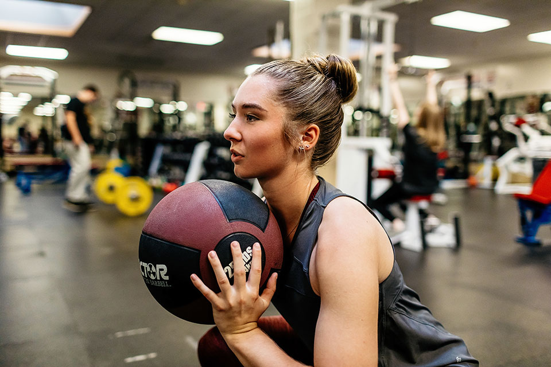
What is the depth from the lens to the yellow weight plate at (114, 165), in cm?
647.7
